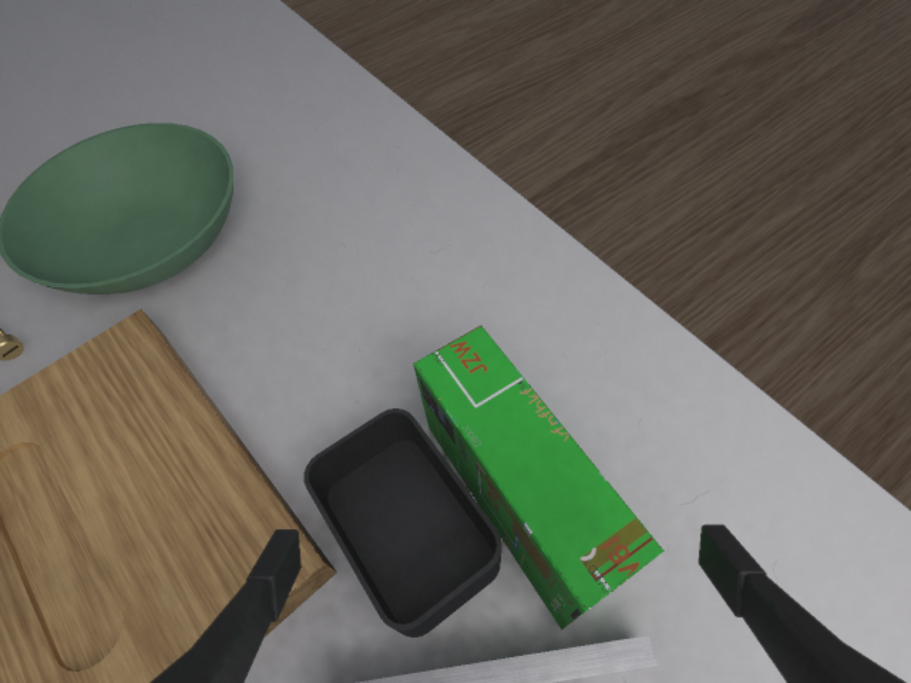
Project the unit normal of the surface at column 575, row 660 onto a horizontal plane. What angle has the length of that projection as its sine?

0°.

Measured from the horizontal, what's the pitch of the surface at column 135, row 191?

37°.

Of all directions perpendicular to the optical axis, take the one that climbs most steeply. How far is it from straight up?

58°.

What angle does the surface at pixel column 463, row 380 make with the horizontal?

0°.

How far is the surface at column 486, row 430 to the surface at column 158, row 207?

32.9 centimeters.

